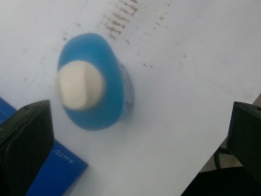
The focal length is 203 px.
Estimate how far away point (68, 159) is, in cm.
29.6
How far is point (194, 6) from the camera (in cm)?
30.5
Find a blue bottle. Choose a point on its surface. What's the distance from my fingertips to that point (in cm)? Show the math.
Where the fingertips would meet: at (137, 107), depth ≈ 11.2 cm
Blue bottle: at (94, 82), depth ≈ 12.9 cm
Forward = object depth − fingertip depth = 12.9 − 11.2 = 1.7 cm
Right of the fingertips ≈ -2.6 cm
Down from the fingertips ≈ -1.5 cm
Total distance = √(forward² + right² + down²) = √(1.7² + (-2.6)² + (-1.5)²) = 3.4 cm
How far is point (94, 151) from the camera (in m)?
0.32
